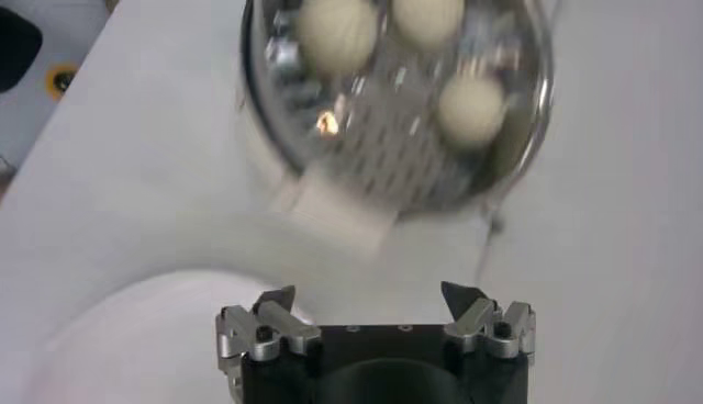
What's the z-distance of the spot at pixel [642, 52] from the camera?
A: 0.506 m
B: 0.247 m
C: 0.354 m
A
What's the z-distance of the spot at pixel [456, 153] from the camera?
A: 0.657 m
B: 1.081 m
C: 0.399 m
C
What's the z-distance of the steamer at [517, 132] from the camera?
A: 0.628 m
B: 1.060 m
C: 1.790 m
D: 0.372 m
D
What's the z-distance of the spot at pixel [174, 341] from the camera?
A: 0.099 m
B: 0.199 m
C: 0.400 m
C
